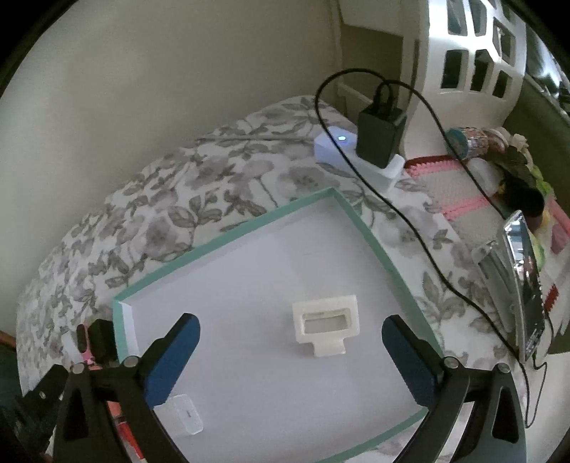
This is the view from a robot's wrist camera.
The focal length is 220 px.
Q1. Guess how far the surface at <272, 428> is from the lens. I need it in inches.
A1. 5.9 in.

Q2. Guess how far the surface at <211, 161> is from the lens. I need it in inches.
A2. 12.3 in.

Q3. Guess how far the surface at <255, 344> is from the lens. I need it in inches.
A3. 7.4 in.

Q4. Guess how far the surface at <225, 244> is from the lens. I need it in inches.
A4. 8.7 in.

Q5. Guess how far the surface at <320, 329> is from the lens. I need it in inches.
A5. 7.2 in.

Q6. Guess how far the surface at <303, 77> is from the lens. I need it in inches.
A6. 14.4 in.

